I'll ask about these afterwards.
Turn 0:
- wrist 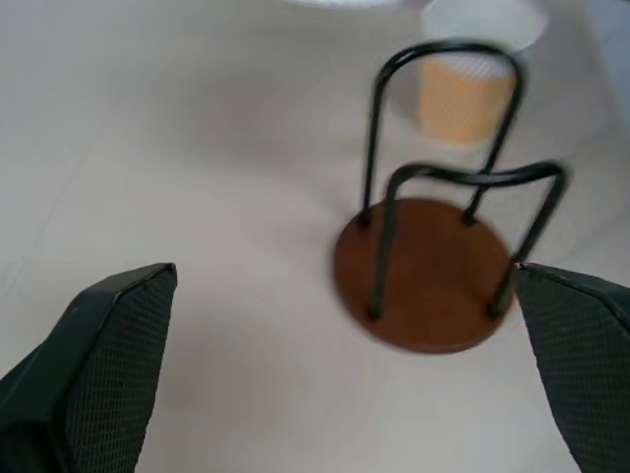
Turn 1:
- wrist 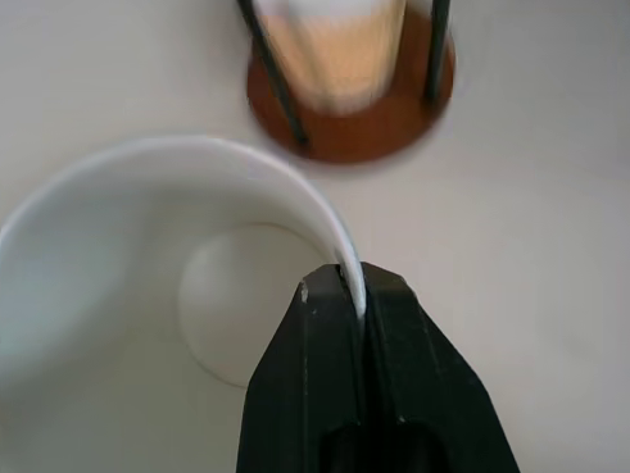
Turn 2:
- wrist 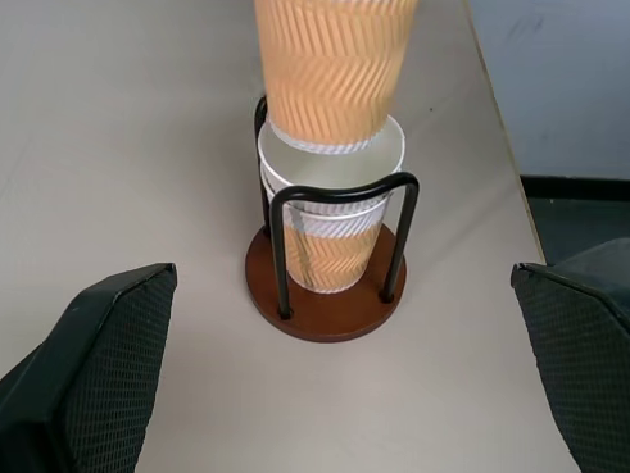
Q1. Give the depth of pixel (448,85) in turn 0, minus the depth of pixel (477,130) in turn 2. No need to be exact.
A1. -7 centimeters.

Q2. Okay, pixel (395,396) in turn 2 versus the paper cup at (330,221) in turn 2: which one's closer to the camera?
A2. The paper cup at (330,221) in turn 2.

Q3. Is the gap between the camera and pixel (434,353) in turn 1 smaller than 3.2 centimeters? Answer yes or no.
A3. No.

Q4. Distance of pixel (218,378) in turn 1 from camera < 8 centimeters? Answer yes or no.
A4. No.

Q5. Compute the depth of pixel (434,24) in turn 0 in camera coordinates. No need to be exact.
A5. 32 centimeters.

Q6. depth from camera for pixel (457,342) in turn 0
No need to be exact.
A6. 26 centimeters.

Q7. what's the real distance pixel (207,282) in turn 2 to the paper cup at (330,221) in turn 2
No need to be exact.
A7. 11 centimeters.

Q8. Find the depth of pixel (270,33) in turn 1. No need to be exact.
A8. 19 centimeters.

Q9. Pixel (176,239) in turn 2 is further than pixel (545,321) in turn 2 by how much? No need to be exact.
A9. 24 centimeters.

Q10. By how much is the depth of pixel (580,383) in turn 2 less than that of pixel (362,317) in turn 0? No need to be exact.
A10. 19 centimeters.

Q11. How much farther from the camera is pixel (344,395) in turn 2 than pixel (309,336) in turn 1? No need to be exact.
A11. 21 centimeters.

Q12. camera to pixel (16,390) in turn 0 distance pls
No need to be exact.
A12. 6 centimeters.

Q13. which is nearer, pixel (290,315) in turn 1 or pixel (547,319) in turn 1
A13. Pixel (290,315) in turn 1.

